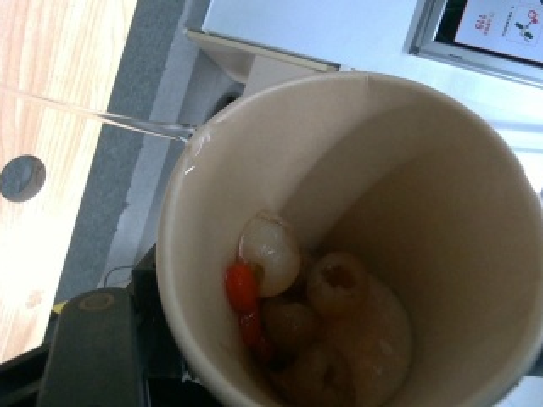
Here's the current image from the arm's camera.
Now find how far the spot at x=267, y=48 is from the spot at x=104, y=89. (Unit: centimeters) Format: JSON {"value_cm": 116.6}
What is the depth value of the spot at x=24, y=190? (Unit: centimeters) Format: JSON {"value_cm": 39.9}
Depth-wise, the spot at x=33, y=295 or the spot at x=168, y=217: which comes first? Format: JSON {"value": "spot at x=168, y=217"}
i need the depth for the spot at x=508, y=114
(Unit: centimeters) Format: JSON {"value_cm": 129.7}
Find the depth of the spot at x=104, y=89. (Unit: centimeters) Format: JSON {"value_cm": 45.2}
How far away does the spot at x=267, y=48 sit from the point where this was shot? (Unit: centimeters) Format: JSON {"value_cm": 149.3}
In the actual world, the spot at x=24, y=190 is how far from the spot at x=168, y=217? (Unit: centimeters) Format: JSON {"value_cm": 39.8}
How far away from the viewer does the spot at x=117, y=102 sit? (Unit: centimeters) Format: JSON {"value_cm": 134.7}
